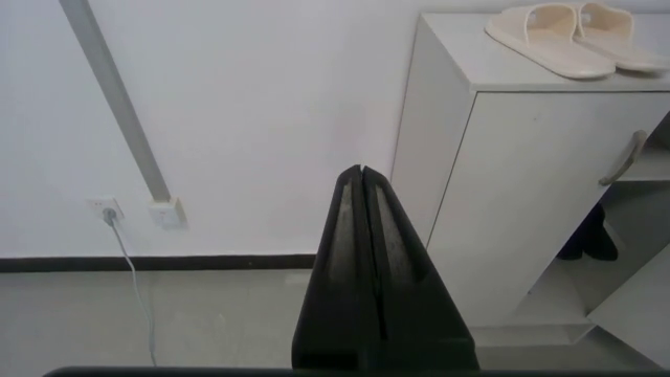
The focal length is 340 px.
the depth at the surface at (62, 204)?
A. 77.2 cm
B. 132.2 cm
A

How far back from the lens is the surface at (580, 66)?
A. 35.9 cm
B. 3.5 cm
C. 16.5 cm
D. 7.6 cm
A

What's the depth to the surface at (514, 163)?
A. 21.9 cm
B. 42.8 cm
B

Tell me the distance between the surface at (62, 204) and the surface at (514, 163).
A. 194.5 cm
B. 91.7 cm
B

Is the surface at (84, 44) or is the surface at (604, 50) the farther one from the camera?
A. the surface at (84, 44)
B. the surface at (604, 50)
A

